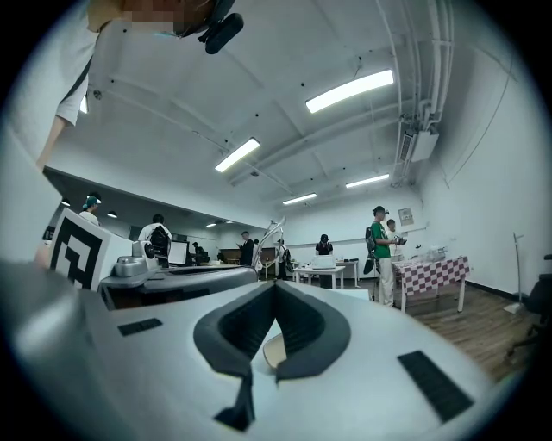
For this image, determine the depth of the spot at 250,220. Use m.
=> about 4.67 meters
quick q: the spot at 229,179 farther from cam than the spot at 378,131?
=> yes
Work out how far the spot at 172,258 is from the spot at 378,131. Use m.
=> about 4.82 meters
